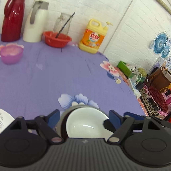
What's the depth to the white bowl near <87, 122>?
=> 231 millimetres
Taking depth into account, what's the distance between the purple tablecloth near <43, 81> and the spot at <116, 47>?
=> 752 millimetres
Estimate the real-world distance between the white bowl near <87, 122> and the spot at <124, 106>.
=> 215 millimetres
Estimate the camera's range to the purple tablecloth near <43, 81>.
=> 298 millimetres
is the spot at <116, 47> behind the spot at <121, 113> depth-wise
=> yes
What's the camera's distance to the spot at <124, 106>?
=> 376 millimetres
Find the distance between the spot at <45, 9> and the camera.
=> 392 millimetres
